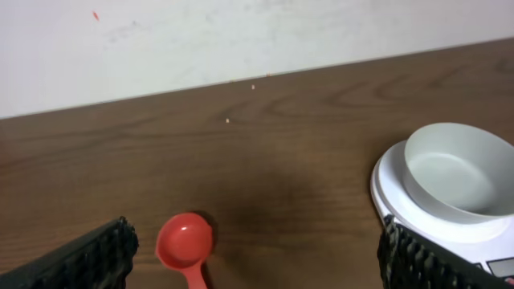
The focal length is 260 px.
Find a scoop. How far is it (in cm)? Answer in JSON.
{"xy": [185, 238], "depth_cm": 31.9}
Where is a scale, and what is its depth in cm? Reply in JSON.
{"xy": [480, 242], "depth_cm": 27.4}
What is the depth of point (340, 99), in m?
0.47
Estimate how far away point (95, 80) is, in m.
0.49
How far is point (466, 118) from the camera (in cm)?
41.8
